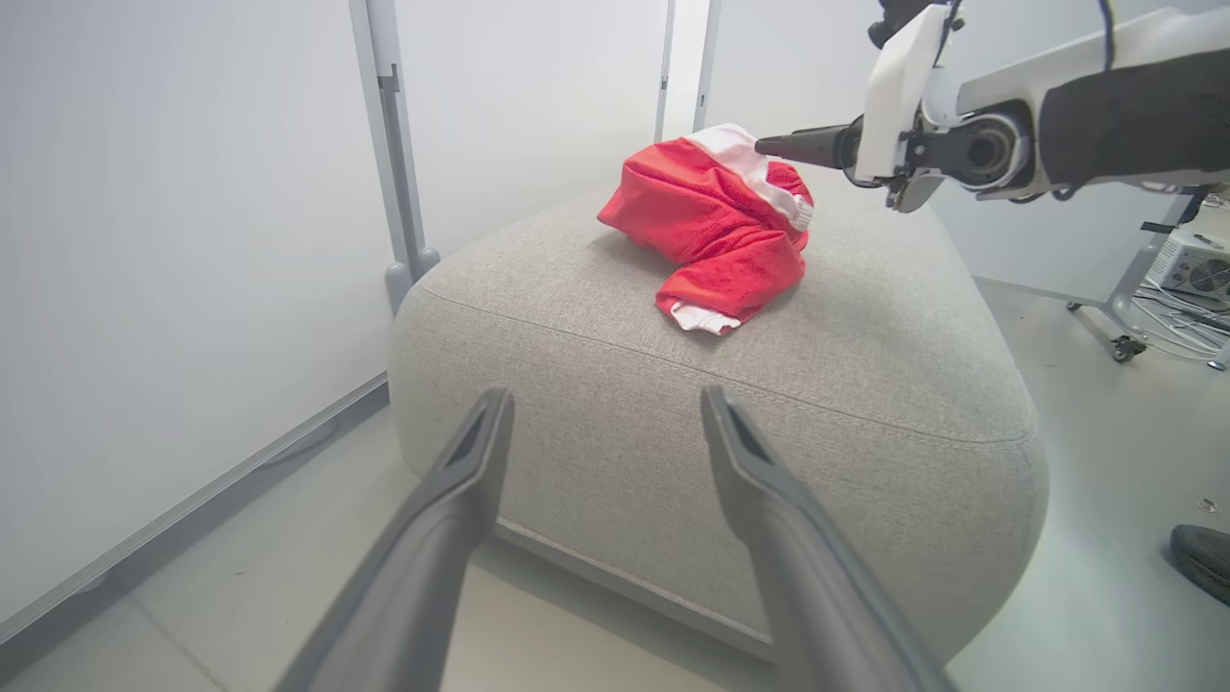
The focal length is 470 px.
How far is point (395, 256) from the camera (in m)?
0.719
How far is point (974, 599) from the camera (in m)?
0.307
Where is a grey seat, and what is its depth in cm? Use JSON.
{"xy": [865, 383], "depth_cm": 31.2}
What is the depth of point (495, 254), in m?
0.452
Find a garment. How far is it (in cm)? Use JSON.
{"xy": [710, 221], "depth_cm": 36.2}
